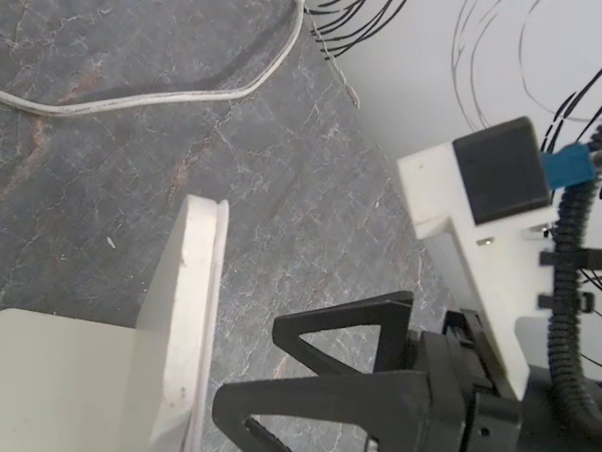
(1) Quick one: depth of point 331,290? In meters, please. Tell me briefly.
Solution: Point 331,290 is at a depth of 0.445 m.
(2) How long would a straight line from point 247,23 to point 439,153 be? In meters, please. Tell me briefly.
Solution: From point 247,23 to point 439,153 it is 0.348 m.
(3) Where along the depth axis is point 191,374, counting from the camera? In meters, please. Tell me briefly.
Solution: Relative to the camera, point 191,374 sits at a depth of 0.105 m.
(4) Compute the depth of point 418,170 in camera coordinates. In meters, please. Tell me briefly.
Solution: Point 418,170 lies at roughly 0.180 m from the camera.
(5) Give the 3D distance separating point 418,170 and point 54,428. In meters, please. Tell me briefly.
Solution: The actual distance between point 418,170 and point 54,428 is close to 0.245 m.
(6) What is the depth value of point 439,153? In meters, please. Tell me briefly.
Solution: The depth of point 439,153 is 0.178 m.
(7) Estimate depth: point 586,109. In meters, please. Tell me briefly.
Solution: Point 586,109 appears at a camera distance of 0.482 m.
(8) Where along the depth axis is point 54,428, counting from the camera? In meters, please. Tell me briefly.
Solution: Looking through the camera, point 54,428 is about 0.243 m away.
